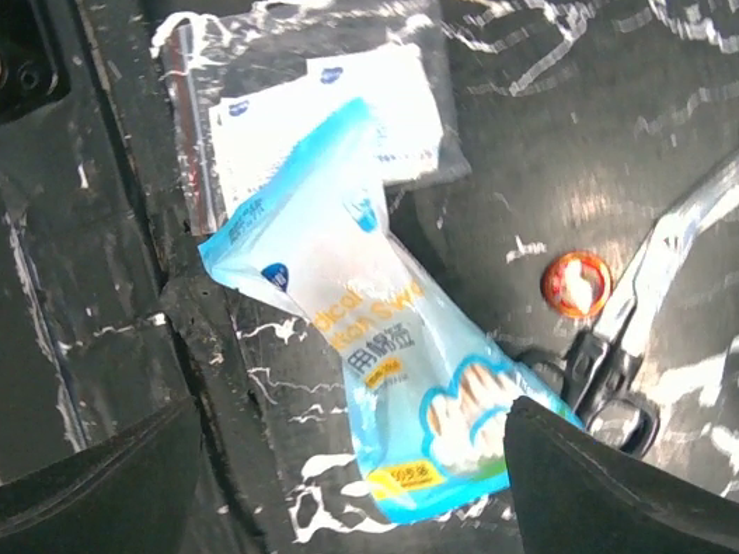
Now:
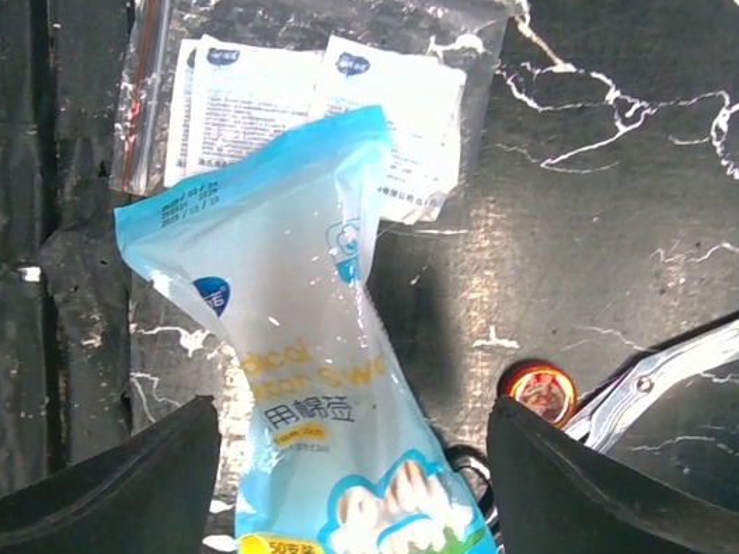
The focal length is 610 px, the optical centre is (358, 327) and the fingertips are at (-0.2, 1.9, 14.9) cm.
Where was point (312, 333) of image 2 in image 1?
[355, 278]
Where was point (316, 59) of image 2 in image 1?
[303, 82]
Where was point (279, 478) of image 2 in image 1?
[381, 416]
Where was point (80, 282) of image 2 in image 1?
[194, 315]
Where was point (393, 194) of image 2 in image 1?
[391, 158]
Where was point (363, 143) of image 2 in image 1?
[353, 127]
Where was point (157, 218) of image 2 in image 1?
[227, 239]
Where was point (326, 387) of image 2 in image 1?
[383, 321]
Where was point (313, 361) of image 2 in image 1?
[364, 301]
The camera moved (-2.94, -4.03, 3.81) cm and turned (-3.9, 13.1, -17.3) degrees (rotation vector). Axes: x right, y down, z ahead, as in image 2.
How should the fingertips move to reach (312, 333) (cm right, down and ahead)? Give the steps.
In image 1: (355, 278)
Lens distortion: small
With the camera's turn undone = (355, 278) rotated by (3.9, -13.1, 17.3) degrees = (236, 215)
Disparity in y = 215 − 333 = -118 px
Pixels from centre = 215 − 327 = -112 px
Depth = (focal length × move down − pixels from centre × move ahead) / disparity = (610 × (-4.03) − (-112) × 3.81) / (-118) = (-2458.3 − (-426.72)) / (-118) = -2031.58 / (-118) = 17.2 cm
Right of the camera = (x − centre x) × depth / focal length = (312 − 358) × 17.2 / 610 = -1.3 cm
Down from the camera = (y − centre y) × depth / focal length = (333 − 327) × 17.2 / 610 = 0.2 cm
From the fingertips = (right, down, depth) − fingertips = (-1.3, 0.2, 17.2) − (-0.2, 1.9, 14.9) = (-1.1, -1.7, 2.3) cm
Would closing now pinch that exact spot? no
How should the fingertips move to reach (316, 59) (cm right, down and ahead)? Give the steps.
In image 1: (303, 82)
Lens distortion: small
With the camera's turn undone = (303, 82) rotated by (3.9, -13.1, 17.3) degrees = (244, -4)
Disparity in x = 244 − 316 = -72 px
Pixels from centre = 244 − 358 = -114 px
Depth = (focal length × move right − pixels from centre × move ahead) / disparity = (610 × (-2.94) − (-114) × 3.81) / (-72) = (-1793.4 − (-434.34)) / (-72) = -1359.06 / (-72) = 18.9 cm
Right of the camera = (x − centre x) × depth / focal length = (316 − 358) × 18.9 / 610 = -1.3 cm
Down from the camera = (y − centre y) × depth / focal length = (59 − 327) × 18.9 / 610 = -8.3 cm
From the fingertips = (right, down, depth) − fingertips = (-1.3, -8.3, 18.9) − (-0.2, 1.9, 14.9) = (-1.1, -10.2, 4.0) cm
Would closing now pinch that exact spot? no
